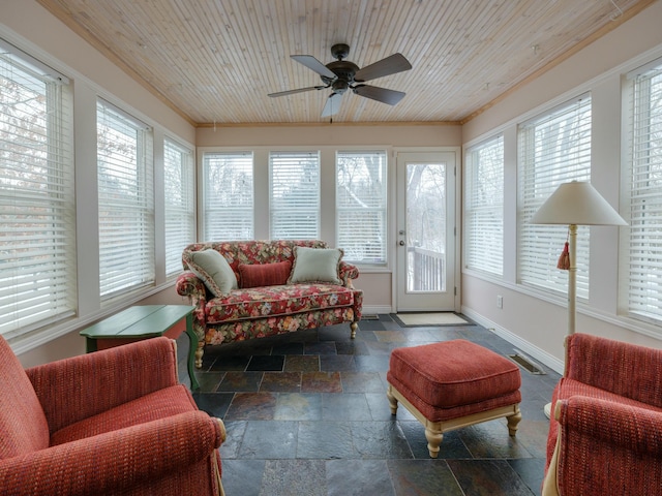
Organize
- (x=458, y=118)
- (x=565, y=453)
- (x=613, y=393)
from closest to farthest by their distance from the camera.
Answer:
(x=565, y=453), (x=613, y=393), (x=458, y=118)

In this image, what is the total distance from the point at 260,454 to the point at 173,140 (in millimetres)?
3312

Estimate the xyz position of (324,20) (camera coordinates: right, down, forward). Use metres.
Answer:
(-0.04, -1.48, 2.14)

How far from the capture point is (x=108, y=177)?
102 inches

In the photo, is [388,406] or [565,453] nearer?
[565,453]

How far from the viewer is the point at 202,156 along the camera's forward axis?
4.29 metres

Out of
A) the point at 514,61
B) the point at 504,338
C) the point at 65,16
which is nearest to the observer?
the point at 65,16

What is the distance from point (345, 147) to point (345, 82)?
1856mm

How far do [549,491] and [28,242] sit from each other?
268cm

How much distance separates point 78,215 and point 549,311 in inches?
144

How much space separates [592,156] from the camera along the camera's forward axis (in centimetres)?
232

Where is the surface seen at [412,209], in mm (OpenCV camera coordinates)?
(1071, -512, 4348)

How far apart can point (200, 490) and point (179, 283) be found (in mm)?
2104

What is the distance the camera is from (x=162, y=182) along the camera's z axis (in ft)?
11.2

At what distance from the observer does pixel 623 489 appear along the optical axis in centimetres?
95

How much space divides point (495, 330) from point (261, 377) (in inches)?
99.0

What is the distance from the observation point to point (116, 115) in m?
2.68

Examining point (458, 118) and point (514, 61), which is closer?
point (514, 61)

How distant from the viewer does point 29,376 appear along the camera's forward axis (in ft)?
3.96

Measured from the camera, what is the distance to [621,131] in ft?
6.91

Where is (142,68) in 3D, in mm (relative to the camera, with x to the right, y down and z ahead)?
(-1594, -1515, 2783)

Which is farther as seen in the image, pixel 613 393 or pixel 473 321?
pixel 473 321

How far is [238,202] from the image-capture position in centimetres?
434
